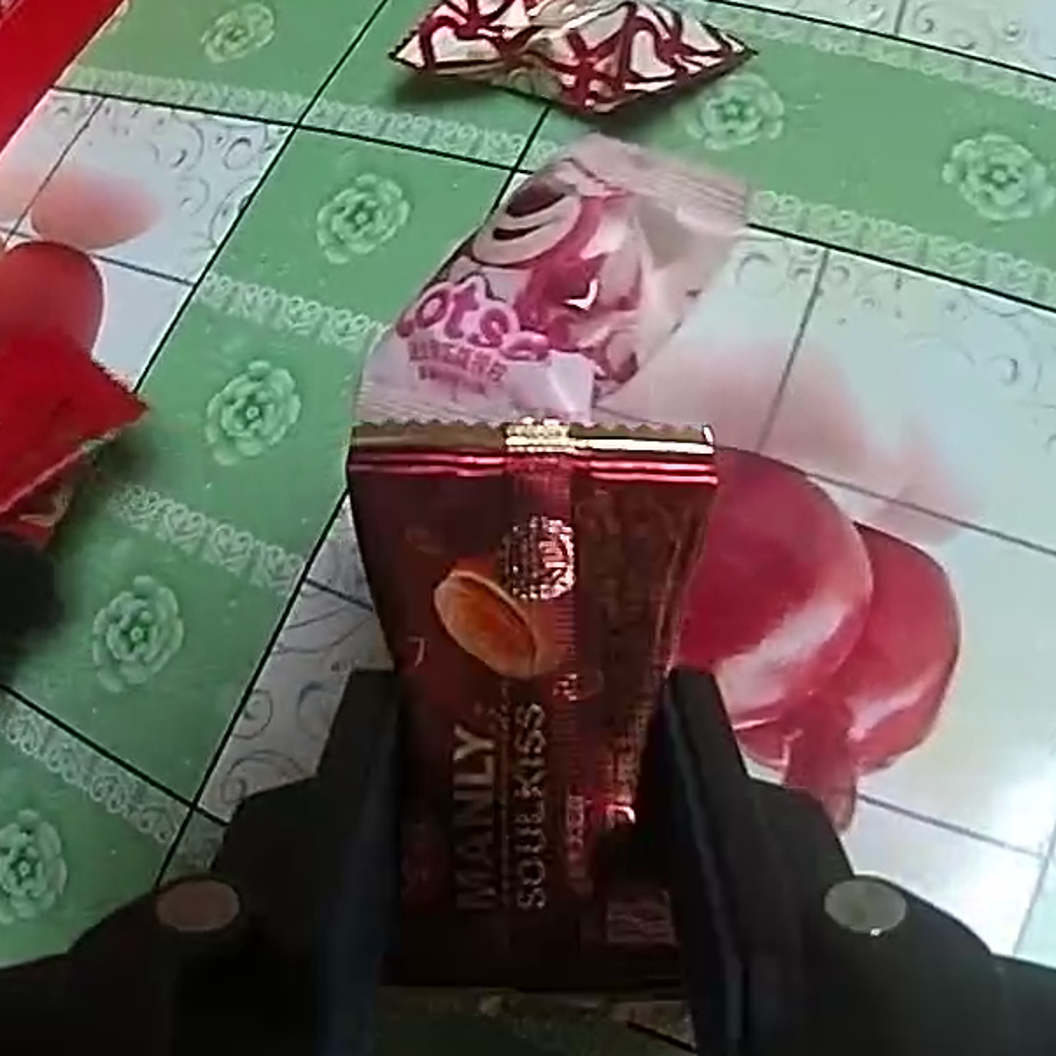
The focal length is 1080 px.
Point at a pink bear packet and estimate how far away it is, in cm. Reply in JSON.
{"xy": [585, 272], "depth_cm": 17.7}
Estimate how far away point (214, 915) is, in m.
0.075
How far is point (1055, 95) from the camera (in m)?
0.203
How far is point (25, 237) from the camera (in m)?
0.249
